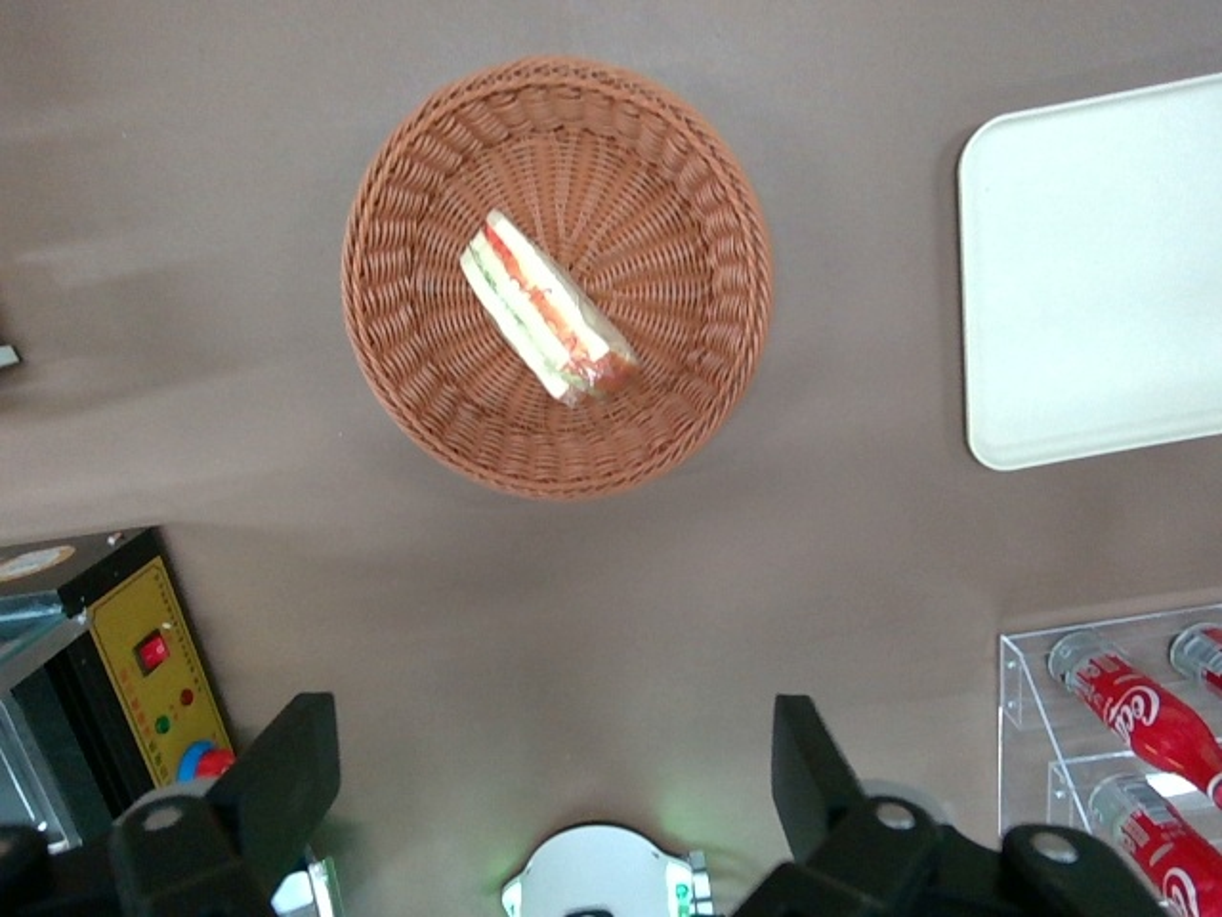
Operator: The basket at column 413, row 381 or the sandwich: which is wider in real life?
Robot: The basket.
Operator: In the picture, would the basket at column 413, row 381 be moved right or left to get to the tray at column 1096, row 266?
Robot: Right.
Operator: As the image shows it, is the sandwich left or right of the tray at column 1096, row 266?
Robot: Left.
